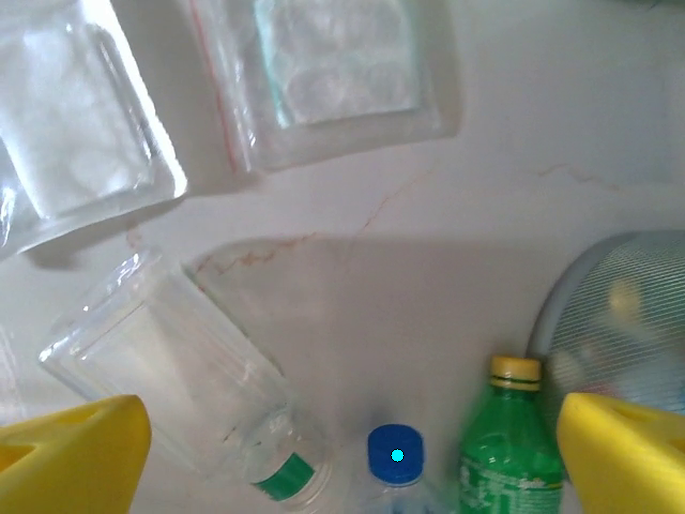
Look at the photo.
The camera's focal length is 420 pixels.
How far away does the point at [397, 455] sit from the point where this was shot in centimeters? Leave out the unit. 22.7
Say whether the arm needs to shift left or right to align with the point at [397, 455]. right
